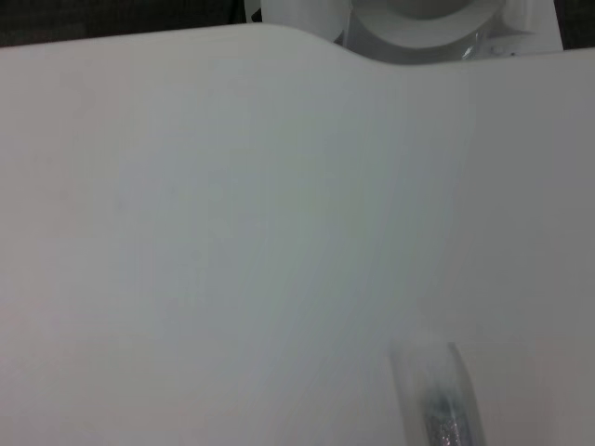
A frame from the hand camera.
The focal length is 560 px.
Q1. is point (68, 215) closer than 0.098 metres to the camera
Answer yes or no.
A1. No

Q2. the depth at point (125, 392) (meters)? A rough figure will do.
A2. 0.20 metres

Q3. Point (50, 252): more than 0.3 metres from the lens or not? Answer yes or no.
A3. No

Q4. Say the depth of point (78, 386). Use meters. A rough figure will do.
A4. 0.21 metres

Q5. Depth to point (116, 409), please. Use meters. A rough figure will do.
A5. 0.20 metres

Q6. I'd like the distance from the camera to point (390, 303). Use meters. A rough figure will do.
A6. 0.21 metres

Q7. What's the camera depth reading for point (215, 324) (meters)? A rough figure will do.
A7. 0.21 metres

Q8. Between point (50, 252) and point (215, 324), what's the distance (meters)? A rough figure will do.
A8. 0.07 metres

